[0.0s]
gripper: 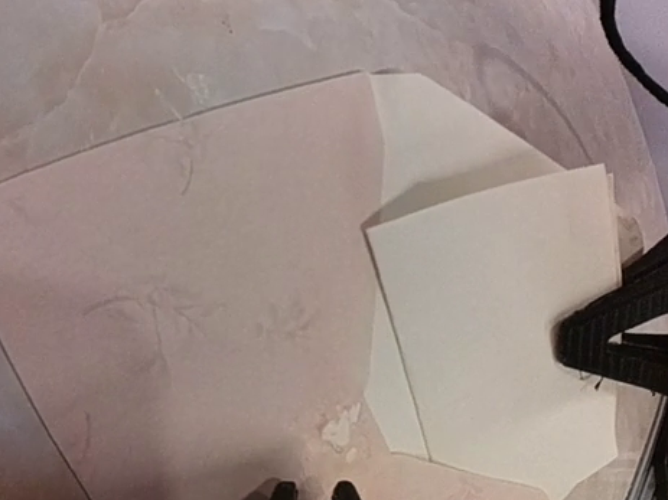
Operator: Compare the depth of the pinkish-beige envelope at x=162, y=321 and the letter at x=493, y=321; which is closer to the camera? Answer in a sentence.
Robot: Of the pinkish-beige envelope at x=162, y=321 and the letter at x=493, y=321, the shallower in depth is the pinkish-beige envelope.
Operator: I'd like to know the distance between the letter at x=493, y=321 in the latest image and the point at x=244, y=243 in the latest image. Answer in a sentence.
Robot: The vector from the letter at x=493, y=321 in the latest image to the point at x=244, y=243 in the latest image has a length of 0.078m.
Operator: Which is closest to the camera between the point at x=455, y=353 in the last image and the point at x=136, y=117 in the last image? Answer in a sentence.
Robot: Weighing the point at x=455, y=353 in the last image against the point at x=136, y=117 in the last image for camera distance, the nearer is the point at x=136, y=117 in the last image.
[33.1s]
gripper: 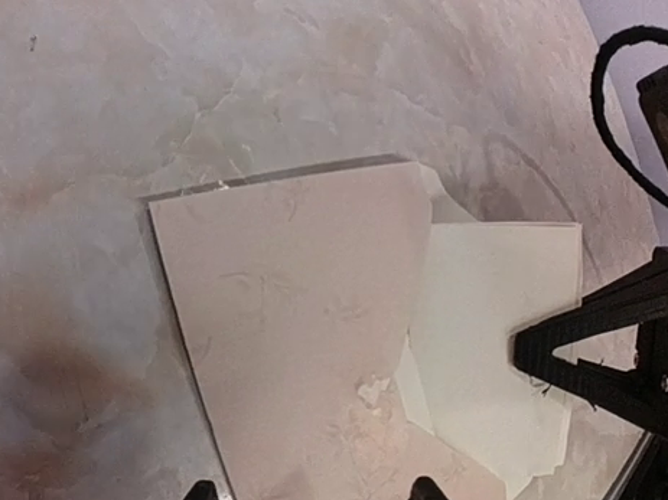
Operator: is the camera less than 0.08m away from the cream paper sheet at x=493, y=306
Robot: Nope.
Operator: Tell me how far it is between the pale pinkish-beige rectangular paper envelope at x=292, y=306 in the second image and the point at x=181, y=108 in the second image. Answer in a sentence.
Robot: The distance of the pale pinkish-beige rectangular paper envelope at x=292, y=306 in the second image from the point at x=181, y=108 in the second image is about 0.073m.
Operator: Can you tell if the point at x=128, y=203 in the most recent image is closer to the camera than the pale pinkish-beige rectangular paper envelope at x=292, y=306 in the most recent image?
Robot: Yep.
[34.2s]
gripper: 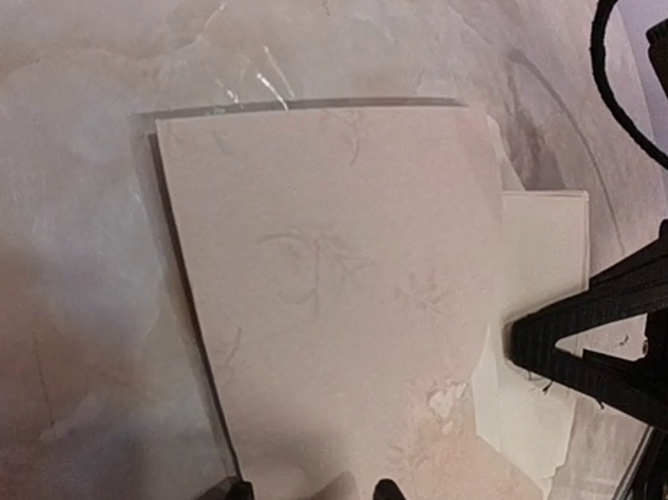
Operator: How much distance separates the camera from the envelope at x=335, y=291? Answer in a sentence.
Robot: Relative to the camera, the envelope at x=335, y=291 sits at a depth of 0.114m.
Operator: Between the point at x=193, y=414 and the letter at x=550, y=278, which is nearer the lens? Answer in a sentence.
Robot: Depth-wise, of the letter at x=550, y=278 and the point at x=193, y=414, the nearer is the point at x=193, y=414.
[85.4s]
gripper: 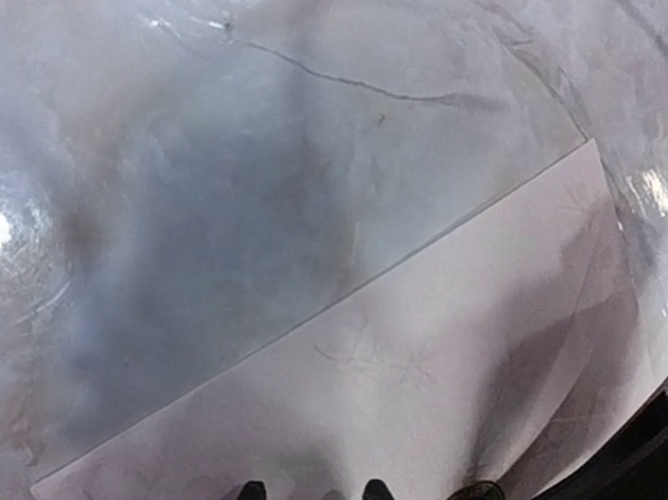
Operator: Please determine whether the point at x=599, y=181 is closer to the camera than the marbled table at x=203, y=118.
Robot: Nope.
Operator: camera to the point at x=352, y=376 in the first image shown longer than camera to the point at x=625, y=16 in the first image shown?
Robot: Nope.
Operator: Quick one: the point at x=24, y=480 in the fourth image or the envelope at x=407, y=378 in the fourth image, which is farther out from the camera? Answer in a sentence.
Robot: Measured from the camera, the farther of the envelope at x=407, y=378 in the fourth image and the point at x=24, y=480 in the fourth image is the envelope at x=407, y=378 in the fourth image.
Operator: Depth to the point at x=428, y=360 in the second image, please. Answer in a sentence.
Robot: The image puts the point at x=428, y=360 in the second image at a depth of 0.198m.
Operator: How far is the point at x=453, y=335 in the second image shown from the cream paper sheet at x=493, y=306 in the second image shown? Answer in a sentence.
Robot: The distance of the point at x=453, y=335 in the second image shown from the cream paper sheet at x=493, y=306 in the second image shown is about 0.020m.
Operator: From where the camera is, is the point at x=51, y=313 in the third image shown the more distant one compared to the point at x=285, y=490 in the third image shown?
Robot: Nope.
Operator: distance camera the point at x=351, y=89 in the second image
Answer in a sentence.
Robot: From the lens, the point at x=351, y=89 in the second image is about 0.203m away.
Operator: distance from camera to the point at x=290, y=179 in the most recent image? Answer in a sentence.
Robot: Measured from the camera, the point at x=290, y=179 in the most recent image is 0.098m away.
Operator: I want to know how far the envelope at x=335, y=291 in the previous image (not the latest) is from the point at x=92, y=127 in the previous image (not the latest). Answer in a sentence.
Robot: As the crow flies, the envelope at x=335, y=291 in the previous image (not the latest) to the point at x=92, y=127 in the previous image (not the latest) is 0.062m.
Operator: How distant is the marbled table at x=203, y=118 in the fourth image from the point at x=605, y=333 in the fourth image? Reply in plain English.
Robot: Straight-line distance, the point at x=605, y=333 in the fourth image to the marbled table at x=203, y=118 in the fourth image: 0.128m.
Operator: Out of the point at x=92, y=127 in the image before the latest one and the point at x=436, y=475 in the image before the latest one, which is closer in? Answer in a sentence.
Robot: Of the point at x=92, y=127 in the image before the latest one and the point at x=436, y=475 in the image before the latest one, the one in front from the camera's view is the point at x=92, y=127 in the image before the latest one.
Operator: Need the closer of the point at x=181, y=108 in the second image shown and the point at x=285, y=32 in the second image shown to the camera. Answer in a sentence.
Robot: Of the point at x=181, y=108 in the second image shown and the point at x=285, y=32 in the second image shown, the camera is closer to the point at x=181, y=108 in the second image shown.
